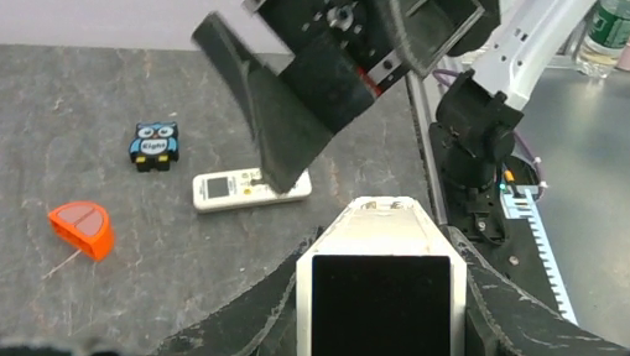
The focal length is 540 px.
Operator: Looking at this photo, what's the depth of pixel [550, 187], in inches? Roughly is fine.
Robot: 26 inches
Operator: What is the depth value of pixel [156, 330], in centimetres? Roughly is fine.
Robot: 53 centimetres
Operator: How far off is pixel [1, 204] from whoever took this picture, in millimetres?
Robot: 635 millimetres
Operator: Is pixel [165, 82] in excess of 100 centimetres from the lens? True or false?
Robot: False
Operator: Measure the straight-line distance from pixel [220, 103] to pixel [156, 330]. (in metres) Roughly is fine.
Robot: 0.34 metres
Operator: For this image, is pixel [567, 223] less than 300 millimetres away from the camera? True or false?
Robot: False
